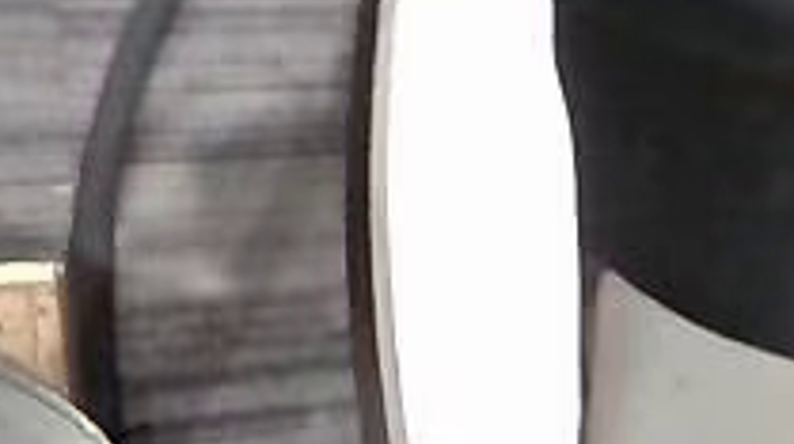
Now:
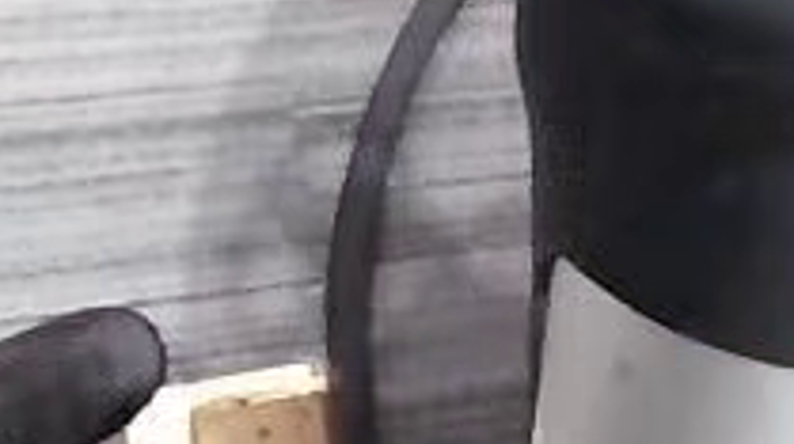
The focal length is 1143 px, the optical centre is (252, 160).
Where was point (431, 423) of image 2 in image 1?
[170, 327]
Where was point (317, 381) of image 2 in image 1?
[56, 278]
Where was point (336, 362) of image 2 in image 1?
[79, 259]
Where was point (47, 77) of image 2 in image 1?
out of view
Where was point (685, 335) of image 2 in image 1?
on the gripper
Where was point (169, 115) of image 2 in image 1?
out of view
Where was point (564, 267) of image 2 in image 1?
on the gripper
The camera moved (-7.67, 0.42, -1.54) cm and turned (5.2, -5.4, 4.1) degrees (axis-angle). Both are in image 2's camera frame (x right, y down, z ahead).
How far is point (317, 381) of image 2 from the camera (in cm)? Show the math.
In image 1: (56, 278)
Lens distortion: small
With the camera's turn undone = (56, 278) rotated by (-5.2, 5.4, -4.1) degrees = (176, 392)
Shift in x = 176 - 317 = -141 px
Pixels from centre = 176 - 252 = -76 px
Depth = (focal length · move right - pixels from centre · move ahead) / shift = (1143 · (-7.67) - (-76) · (-1.54)) / (-141) = (-8766.81 - 117.04) / (-141) = -8883.85 / (-141) = 63.0 cm
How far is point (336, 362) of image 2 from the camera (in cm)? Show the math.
In image 1: (79, 259)
Lens distortion: small
With the camera's turn undone = (79, 259) rotated by (-5.2, 5.4, -4.1) degrees = (198, 372)
Shift in x = 198 - 336 = -138 px
Pixels from centre = 198 - 252 = -54 px
Depth = (focal length · move right - pixels from centre · move ahead) / shift = (1143 · (-7.67) - (-54) · (-1.54)) / (-138) = (-8766.81 - 83.16) / (-138) = -8849.97 / (-138) = 64.1 cm
